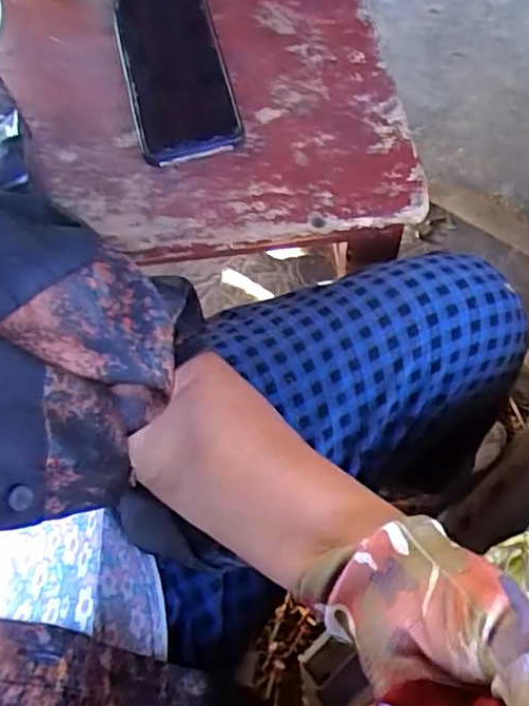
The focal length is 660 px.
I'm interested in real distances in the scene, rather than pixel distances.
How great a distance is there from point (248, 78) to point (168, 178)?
110mm

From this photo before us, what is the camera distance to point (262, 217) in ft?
1.55

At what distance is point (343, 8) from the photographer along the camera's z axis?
0.53 metres

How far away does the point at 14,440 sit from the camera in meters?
0.26

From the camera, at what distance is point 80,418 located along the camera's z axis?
0.29 m

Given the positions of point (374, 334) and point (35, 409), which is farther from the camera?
point (374, 334)

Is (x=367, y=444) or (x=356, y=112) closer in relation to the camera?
(x=367, y=444)

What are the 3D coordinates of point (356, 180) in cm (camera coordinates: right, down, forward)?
(6.8, -12.7, 47.3)

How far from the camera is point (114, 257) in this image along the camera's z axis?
13.13 inches

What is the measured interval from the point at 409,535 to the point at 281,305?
0.733 feet

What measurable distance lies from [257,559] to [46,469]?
0.344ft

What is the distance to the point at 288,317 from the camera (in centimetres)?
44.1

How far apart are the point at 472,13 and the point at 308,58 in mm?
948

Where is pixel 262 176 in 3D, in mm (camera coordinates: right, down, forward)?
(-1, -132, 482)

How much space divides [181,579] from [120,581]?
0.05 metres

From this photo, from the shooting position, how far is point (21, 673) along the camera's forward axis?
0.861ft

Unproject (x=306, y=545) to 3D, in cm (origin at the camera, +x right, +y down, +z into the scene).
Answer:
(1.8, 8.3, 28.9)

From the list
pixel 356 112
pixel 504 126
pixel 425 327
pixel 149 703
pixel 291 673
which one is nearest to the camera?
pixel 149 703

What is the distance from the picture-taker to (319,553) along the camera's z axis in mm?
284

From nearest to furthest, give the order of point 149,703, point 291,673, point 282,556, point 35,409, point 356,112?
point 35,409, point 282,556, point 149,703, point 356,112, point 291,673

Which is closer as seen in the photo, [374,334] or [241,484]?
[241,484]

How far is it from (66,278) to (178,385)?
0.253ft

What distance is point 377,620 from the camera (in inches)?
9.97
